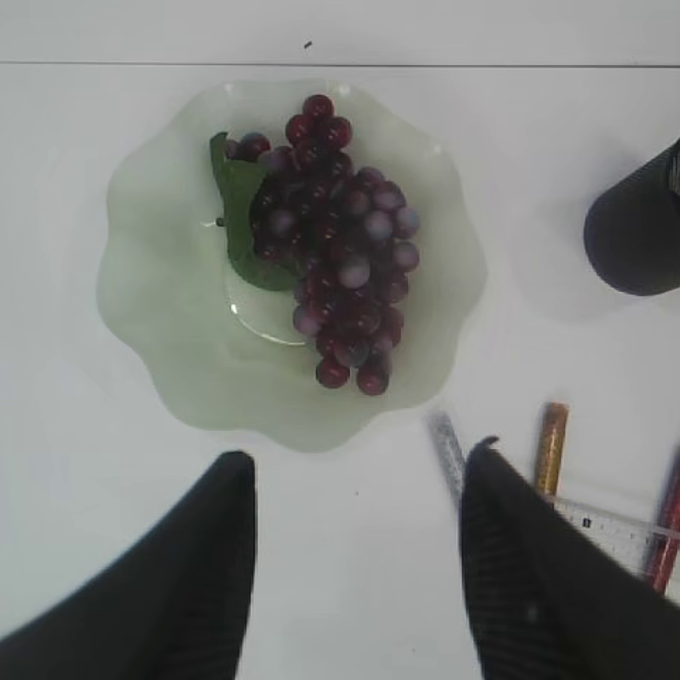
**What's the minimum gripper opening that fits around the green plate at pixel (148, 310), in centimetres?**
About 21.4 centimetres.

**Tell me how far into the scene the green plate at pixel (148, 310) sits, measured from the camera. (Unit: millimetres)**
398 millimetres, roughly.

